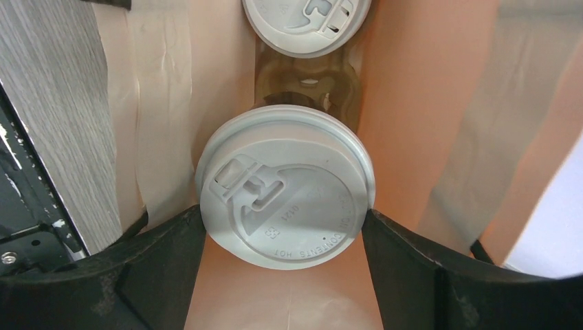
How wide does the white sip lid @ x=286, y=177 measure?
7.9 cm.
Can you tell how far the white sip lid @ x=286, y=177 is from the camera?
13.1 cm.
